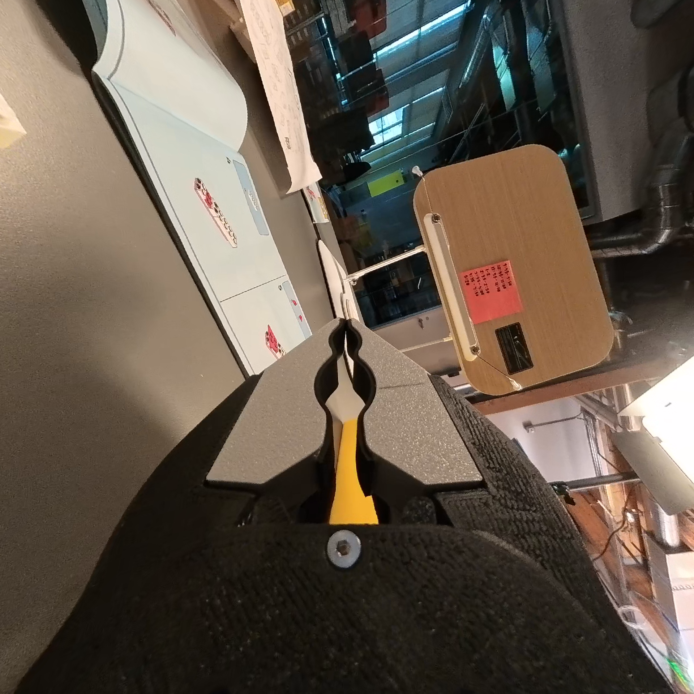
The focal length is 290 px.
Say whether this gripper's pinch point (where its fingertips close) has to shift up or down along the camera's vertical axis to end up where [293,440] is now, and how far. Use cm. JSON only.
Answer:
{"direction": "down", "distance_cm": 3.7}

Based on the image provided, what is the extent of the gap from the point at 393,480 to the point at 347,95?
197.84 inches

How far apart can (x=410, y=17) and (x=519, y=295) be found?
5.549m

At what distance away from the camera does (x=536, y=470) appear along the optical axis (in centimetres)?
6.8

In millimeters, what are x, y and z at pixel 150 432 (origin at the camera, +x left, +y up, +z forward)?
(68, -29, 101)

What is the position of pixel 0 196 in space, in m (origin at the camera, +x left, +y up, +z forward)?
(0.095, 0.041, 0.079)

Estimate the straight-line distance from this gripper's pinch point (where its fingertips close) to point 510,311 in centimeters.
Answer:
36.4

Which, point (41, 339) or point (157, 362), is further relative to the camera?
point (157, 362)

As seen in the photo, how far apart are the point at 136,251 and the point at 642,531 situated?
5300 mm

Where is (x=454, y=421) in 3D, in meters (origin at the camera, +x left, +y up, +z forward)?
(-0.029, -0.020, 0.079)

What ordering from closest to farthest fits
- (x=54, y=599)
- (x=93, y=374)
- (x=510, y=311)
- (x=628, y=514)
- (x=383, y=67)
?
(x=54, y=599) < (x=93, y=374) < (x=510, y=311) < (x=628, y=514) < (x=383, y=67)

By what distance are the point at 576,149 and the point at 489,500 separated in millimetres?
4046

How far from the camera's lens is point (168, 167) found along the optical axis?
0.147m

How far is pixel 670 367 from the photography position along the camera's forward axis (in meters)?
2.399

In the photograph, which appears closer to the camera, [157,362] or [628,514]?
[157,362]

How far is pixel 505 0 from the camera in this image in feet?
10.184

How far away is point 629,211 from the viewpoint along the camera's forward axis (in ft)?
7.852

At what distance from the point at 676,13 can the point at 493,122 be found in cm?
224.9

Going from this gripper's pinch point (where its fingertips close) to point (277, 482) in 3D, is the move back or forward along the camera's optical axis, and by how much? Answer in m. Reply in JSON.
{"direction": "back", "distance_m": 0.088}

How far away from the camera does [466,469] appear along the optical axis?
6.7cm

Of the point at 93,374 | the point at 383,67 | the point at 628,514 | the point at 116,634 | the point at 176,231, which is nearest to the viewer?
the point at 116,634

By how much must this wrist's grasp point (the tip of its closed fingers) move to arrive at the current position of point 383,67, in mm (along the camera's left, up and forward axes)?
(-538, 4085, 4110)

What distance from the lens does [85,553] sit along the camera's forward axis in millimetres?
75

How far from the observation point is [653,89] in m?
2.035

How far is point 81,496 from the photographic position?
7.7 cm

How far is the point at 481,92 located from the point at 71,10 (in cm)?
556.0

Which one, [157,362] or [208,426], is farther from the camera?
[157,362]
